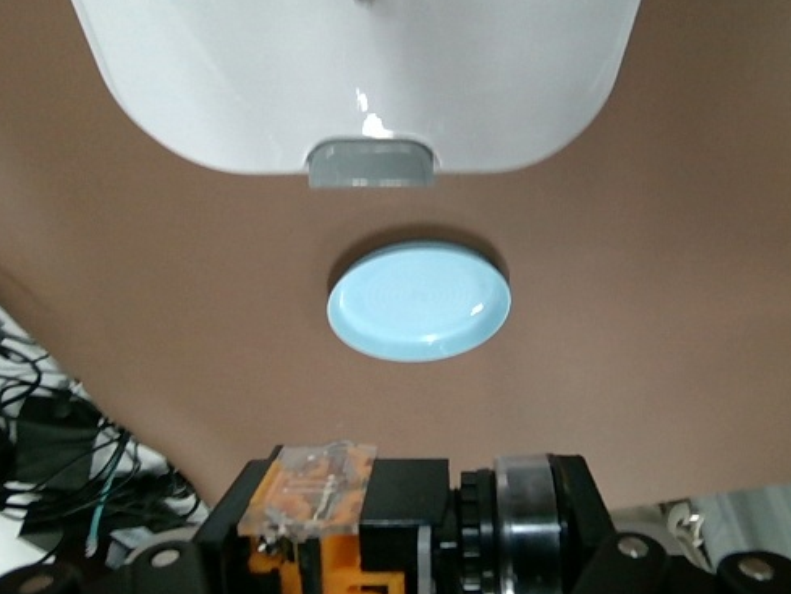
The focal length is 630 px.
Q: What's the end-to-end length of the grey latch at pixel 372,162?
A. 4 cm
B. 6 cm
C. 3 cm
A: B
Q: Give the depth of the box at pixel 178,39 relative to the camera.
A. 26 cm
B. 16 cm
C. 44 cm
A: A
